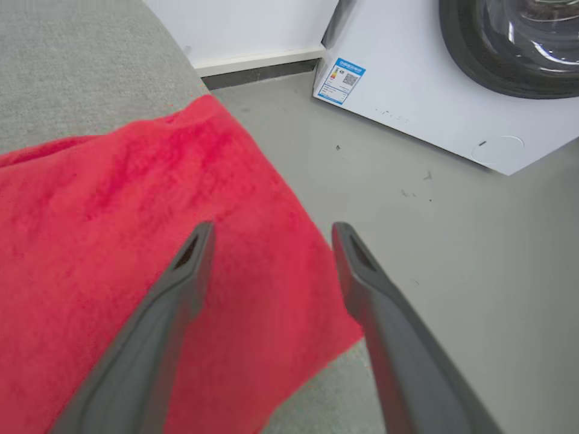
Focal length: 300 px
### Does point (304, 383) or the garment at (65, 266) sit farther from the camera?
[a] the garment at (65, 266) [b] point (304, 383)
[b] point (304, 383)

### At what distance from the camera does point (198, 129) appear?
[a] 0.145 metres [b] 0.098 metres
[a] 0.145 metres

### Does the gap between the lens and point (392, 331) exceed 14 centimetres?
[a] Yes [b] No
[b] No

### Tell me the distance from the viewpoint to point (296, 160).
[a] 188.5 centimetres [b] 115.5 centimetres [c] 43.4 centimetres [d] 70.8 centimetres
[d] 70.8 centimetres

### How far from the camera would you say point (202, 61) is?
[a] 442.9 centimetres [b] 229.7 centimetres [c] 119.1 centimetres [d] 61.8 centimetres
[d] 61.8 centimetres

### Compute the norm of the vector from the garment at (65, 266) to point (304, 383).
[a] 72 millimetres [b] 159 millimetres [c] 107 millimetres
[c] 107 millimetres

